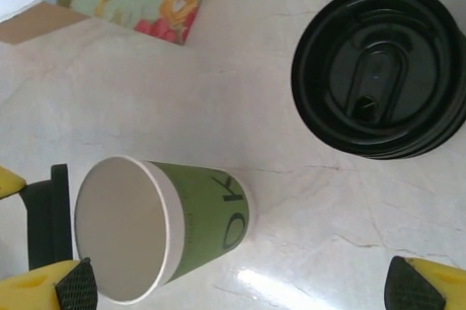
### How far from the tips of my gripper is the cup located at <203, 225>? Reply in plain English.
The separation between the fingertips and the cup located at <203, 225> measures 155 mm.

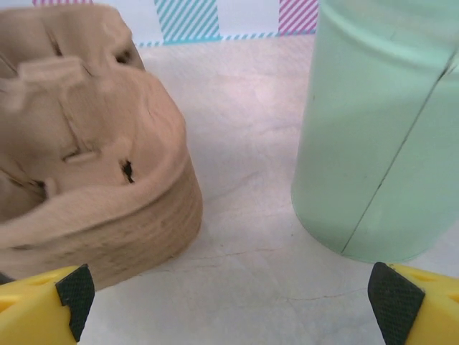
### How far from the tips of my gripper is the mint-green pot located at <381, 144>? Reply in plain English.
The separation between the fingertips and the mint-green pot located at <381, 144> measures 80 mm.

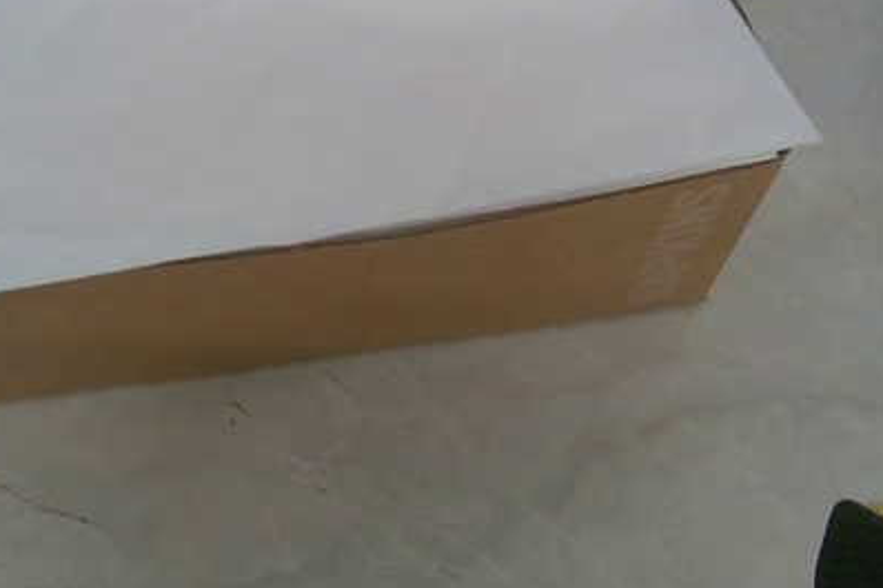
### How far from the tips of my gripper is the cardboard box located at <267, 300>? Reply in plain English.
The separation between the fingertips and the cardboard box located at <267, 300> measures 89 mm.

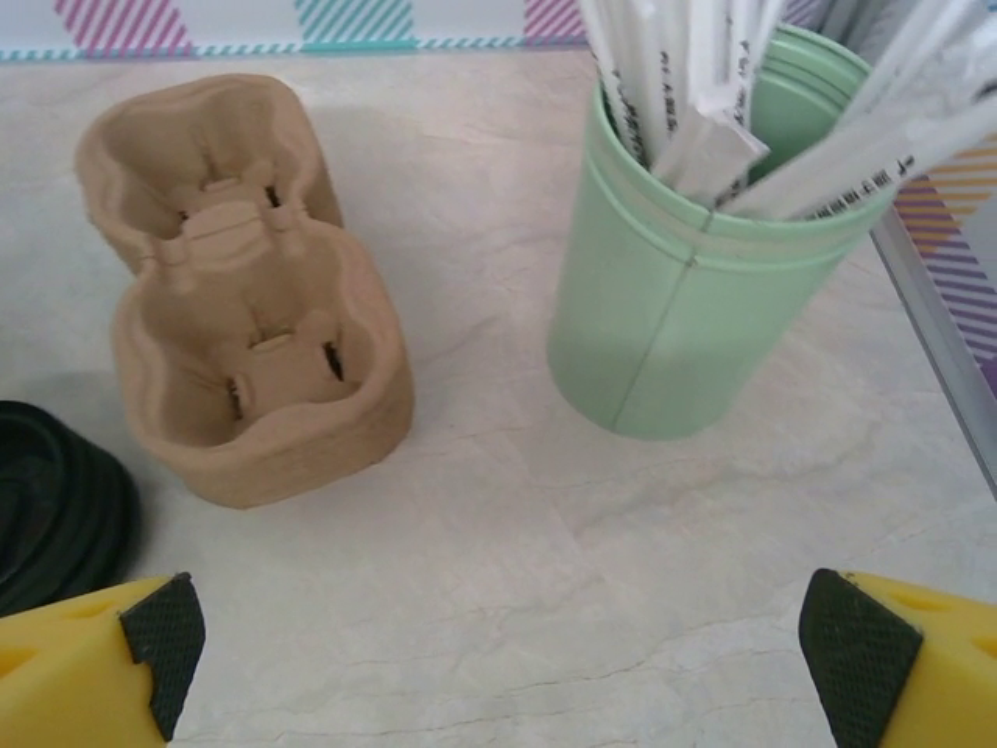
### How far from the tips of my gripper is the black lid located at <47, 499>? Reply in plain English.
The separation between the fingertips and the black lid located at <47, 499> measures 233 mm.

